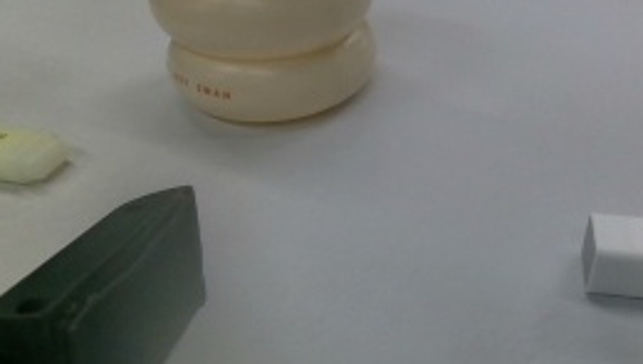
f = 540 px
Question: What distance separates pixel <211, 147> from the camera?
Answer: About 247 mm.

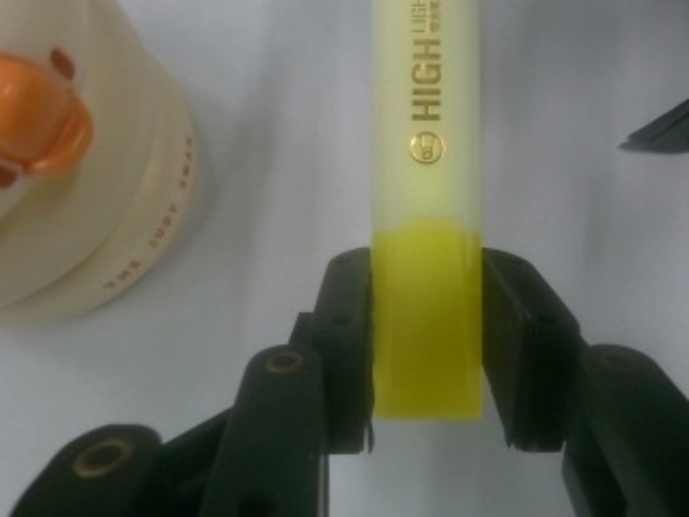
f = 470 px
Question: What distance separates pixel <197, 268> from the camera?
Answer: About 166 mm.

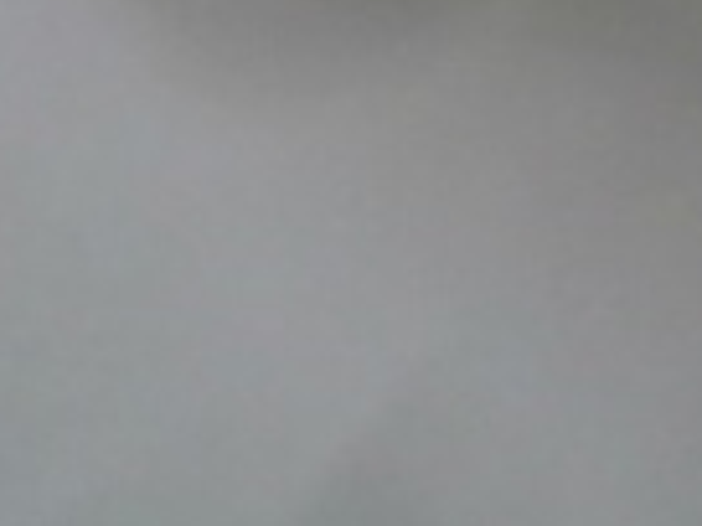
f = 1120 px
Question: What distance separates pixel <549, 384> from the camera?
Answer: About 168 mm.

